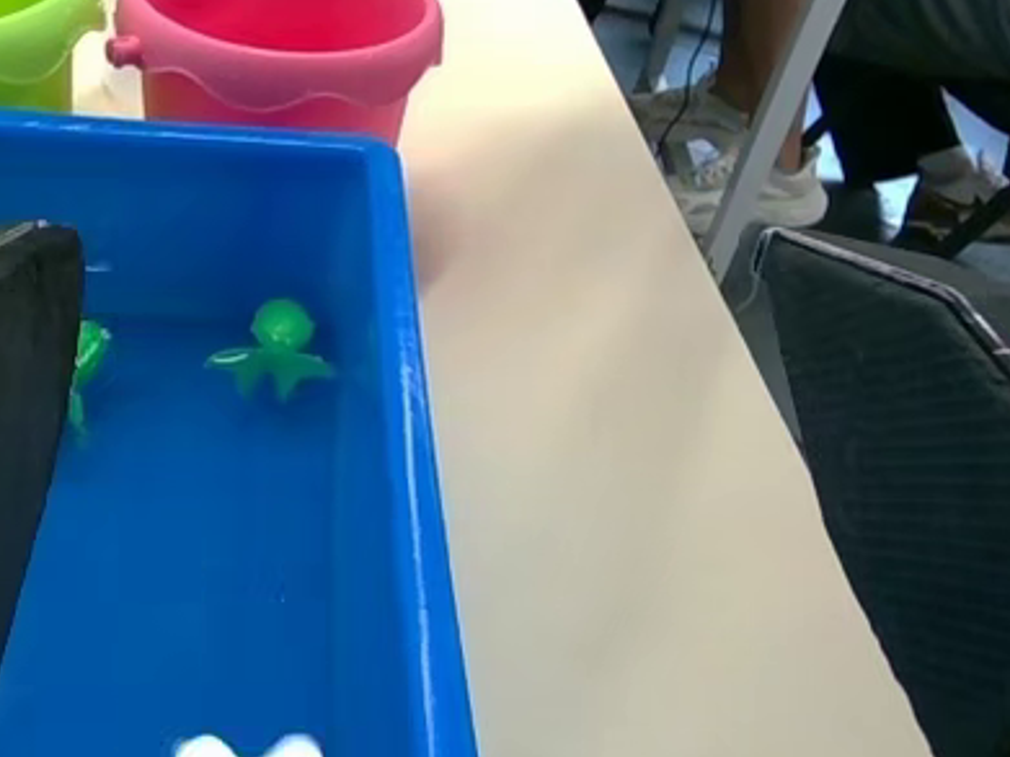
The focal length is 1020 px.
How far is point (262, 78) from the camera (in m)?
0.331
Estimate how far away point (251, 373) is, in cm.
31.7
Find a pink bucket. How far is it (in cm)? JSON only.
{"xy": [311, 34], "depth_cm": 40.9}
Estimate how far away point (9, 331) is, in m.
0.075
